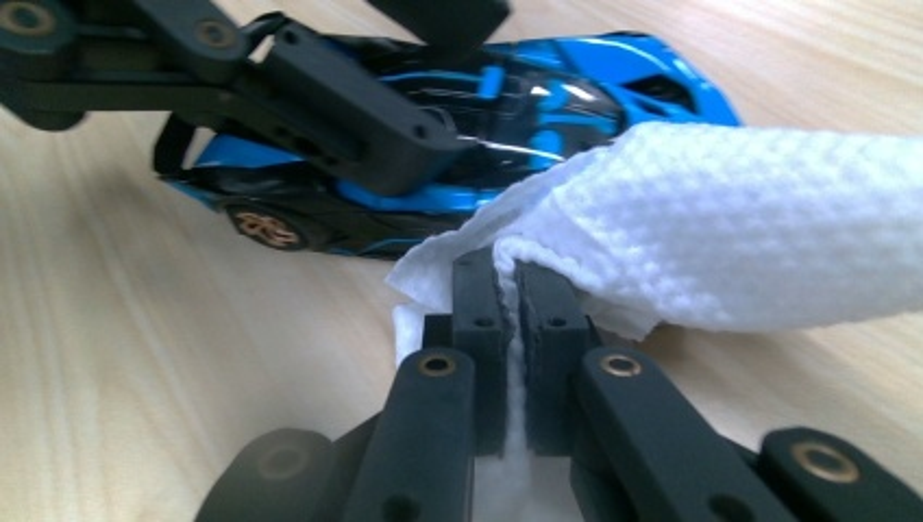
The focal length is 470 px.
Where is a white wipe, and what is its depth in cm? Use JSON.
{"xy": [739, 246], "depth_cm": 6.5}
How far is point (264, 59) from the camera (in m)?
0.079
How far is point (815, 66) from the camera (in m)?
0.142
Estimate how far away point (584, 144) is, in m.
0.109
